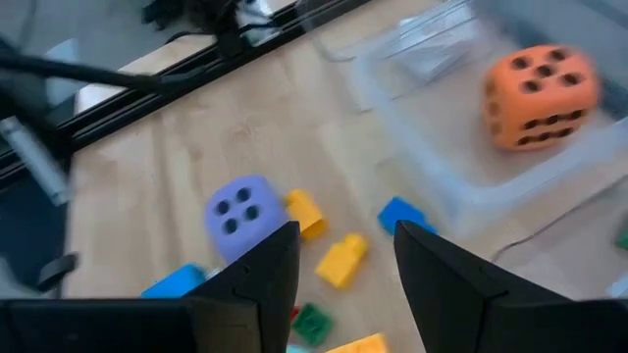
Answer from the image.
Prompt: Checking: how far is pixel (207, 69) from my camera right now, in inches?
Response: Roughly 22.3 in.

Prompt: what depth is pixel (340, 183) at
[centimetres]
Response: Roughly 40.6 cm.

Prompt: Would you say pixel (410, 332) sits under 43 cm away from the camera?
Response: Yes.

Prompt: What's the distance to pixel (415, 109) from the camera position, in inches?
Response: Roughly 17.0 in.

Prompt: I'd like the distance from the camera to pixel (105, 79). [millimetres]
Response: Roughly 508 mm.

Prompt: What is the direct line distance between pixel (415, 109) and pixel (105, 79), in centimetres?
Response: Roughly 48.6 cm.

